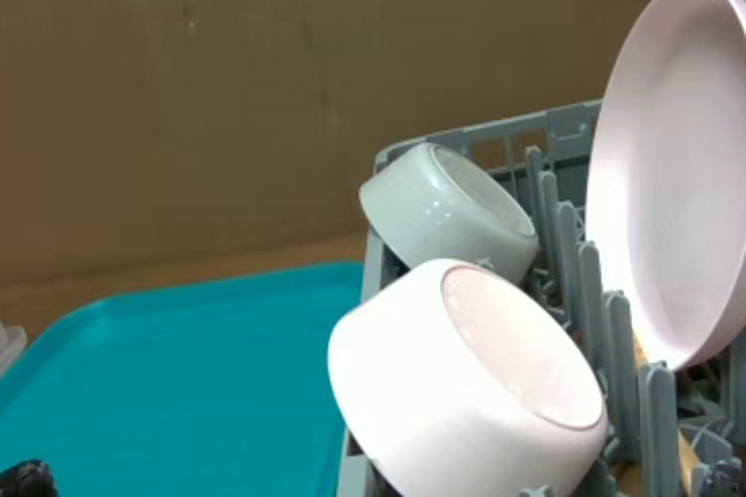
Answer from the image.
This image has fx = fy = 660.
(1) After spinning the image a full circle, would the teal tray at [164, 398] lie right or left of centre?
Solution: left
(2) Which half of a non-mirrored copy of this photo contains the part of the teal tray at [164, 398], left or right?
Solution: left
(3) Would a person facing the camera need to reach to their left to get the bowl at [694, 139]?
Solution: yes
